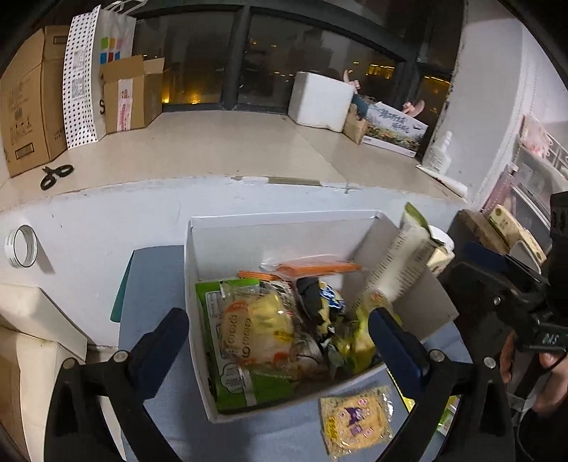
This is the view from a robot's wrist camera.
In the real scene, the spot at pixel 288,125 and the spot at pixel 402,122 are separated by forty centimetres, point to point.
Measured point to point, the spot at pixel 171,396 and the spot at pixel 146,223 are twenty-six centimetres apart.
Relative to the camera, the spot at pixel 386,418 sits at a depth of eighteen centimetres.
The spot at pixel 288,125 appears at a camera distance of fifty-eight centimetres.
